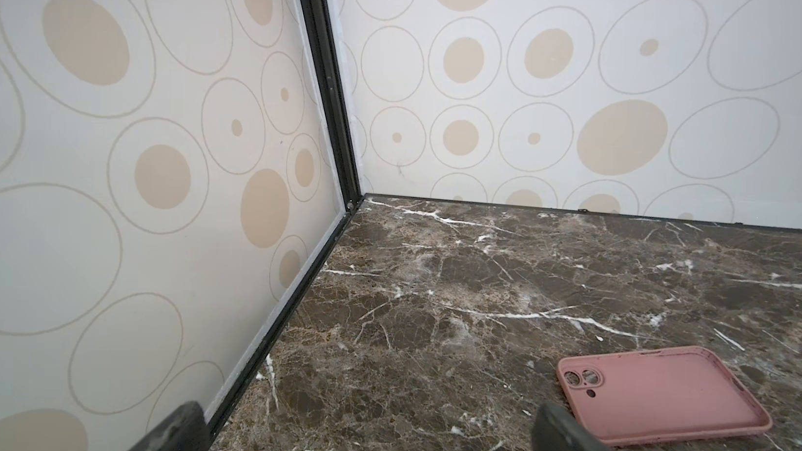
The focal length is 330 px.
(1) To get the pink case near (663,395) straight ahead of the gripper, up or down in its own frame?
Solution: down
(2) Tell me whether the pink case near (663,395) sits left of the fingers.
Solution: no
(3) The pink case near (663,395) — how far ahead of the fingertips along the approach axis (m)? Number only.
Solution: 0.144
